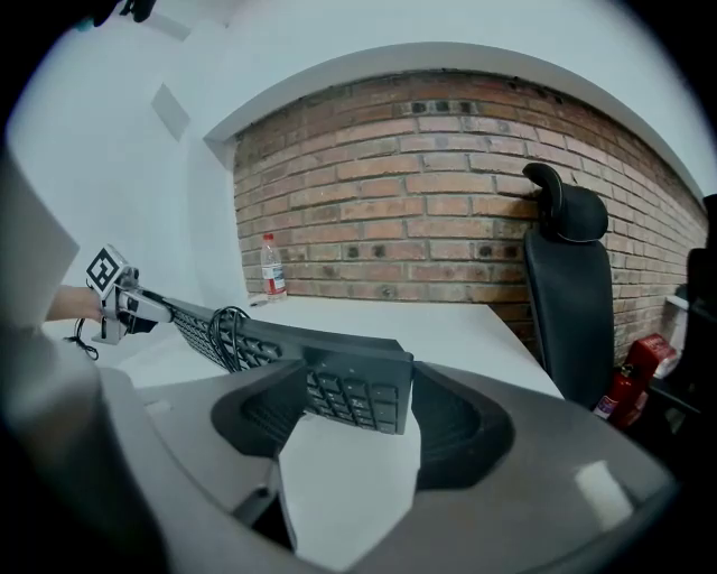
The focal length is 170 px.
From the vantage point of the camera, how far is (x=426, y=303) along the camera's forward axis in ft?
1.504

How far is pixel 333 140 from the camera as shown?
1.392 ft

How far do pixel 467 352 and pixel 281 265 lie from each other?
0.542m

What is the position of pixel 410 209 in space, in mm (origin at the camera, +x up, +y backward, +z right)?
(188, -416, 136)

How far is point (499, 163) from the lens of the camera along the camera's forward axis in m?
0.316

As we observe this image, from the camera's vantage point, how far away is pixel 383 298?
19.53 inches

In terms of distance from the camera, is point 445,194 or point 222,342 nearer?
point 222,342

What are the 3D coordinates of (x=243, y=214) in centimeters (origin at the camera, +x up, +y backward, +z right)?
(26.6, -58.2, -46.2)

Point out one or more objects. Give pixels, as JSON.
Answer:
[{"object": "keyboard", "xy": [346, 388]}]

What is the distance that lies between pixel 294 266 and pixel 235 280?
0.303 metres

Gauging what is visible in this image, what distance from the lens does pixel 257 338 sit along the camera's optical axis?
11.1 centimetres

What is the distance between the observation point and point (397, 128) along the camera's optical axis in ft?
1.210

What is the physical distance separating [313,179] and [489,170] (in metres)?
0.501

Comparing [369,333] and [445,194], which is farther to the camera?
[445,194]

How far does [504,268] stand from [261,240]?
31.33 inches

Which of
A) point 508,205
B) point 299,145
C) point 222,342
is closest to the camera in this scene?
point 222,342

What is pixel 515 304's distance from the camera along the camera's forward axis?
382 mm

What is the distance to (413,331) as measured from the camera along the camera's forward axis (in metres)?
0.330
